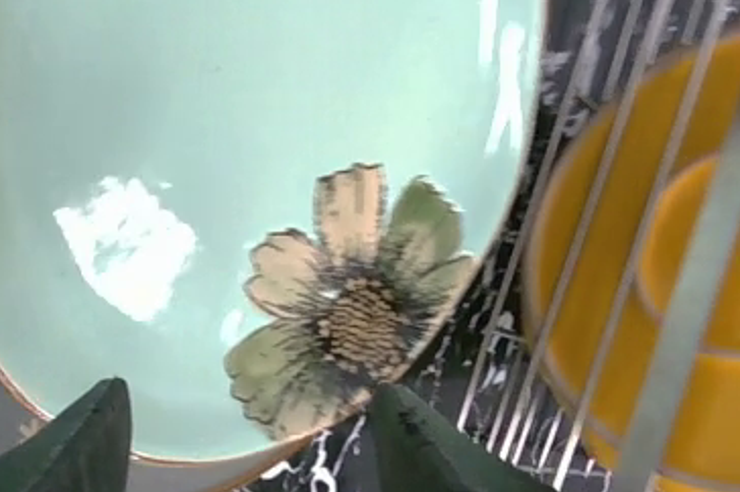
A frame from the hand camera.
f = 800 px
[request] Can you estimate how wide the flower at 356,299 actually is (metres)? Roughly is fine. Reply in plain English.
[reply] The physical width of the flower at 356,299 comes out to 0.10 m.
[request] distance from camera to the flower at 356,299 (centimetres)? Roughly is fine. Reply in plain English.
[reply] The camera sees the flower at 356,299 at a depth of 26 cm.
